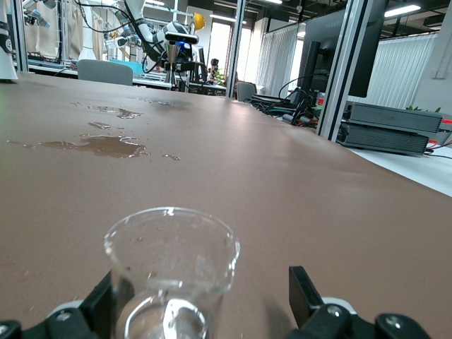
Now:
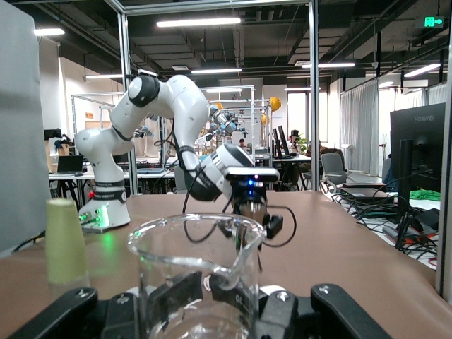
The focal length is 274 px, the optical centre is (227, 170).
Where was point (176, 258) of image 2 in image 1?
moved
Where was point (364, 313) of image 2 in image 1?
on the gripper
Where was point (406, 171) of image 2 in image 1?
[310, 71]
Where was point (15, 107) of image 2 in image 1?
out of view
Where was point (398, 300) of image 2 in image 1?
[287, 137]
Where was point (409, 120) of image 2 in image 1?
[321, 27]
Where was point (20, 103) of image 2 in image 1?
out of view
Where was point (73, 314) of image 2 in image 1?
on the gripper
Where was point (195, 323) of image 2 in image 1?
moved
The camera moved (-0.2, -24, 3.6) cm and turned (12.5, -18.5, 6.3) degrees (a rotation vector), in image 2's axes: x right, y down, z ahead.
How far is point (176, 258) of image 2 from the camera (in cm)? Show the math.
Same point in image 1: it moved, so can't triangulate
Depth by eye ≈ 9.8 cm
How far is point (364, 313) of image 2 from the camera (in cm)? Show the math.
Same point in image 1: it moves with the camera, so can't triangulate
Depth by eye ≈ 8.9 cm
